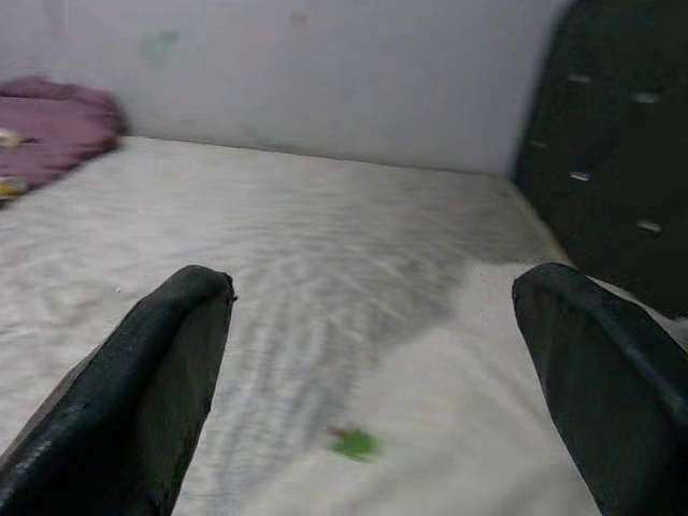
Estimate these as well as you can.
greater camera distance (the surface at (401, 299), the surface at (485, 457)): The surface at (401, 299).
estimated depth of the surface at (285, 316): 27.1 inches.
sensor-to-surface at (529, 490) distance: 12.0 inches.
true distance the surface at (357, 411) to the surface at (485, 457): 4.6 inches.
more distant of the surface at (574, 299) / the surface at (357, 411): The surface at (357, 411).
